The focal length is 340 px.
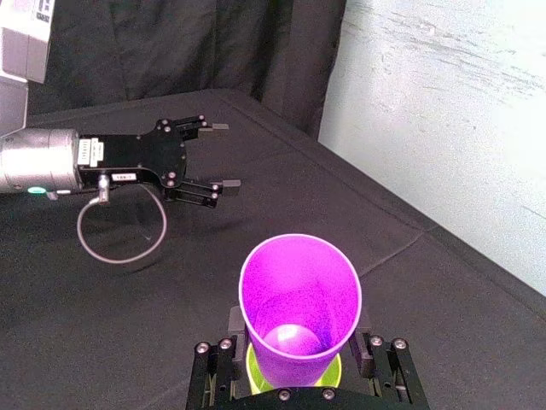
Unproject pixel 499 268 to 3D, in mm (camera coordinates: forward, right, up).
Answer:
(421, 282, -74)

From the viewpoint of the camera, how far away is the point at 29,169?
0.28 meters

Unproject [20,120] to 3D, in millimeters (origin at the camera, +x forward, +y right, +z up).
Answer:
(249, -191, 67)

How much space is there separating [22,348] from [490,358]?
0.44 m

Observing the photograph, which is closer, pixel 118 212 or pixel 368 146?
pixel 118 212

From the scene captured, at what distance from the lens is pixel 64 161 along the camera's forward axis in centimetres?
29.0

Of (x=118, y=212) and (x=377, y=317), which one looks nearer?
(x=377, y=317)

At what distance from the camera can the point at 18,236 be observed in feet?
1.29

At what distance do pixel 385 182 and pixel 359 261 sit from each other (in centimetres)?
52.9

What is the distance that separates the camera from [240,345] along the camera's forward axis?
0.15 m

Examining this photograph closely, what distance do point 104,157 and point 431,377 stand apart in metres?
0.36

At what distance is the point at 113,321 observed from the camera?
322mm

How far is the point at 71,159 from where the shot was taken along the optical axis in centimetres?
29.2

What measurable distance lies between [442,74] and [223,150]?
469 millimetres

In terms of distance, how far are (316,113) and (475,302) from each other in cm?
57.0

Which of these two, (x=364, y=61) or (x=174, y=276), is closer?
(x=174, y=276)

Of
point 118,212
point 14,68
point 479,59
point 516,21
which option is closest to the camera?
point 14,68

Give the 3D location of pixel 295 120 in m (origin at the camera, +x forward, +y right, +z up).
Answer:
(0.876, 0.051, 0.236)

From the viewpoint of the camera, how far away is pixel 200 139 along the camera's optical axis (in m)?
0.61

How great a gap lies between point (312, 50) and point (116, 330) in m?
0.69

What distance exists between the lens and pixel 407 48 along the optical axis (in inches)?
28.36

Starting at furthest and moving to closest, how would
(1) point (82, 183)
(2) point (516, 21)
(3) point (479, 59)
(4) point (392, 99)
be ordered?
1. (4) point (392, 99)
2. (3) point (479, 59)
3. (2) point (516, 21)
4. (1) point (82, 183)

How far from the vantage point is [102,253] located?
38.5cm
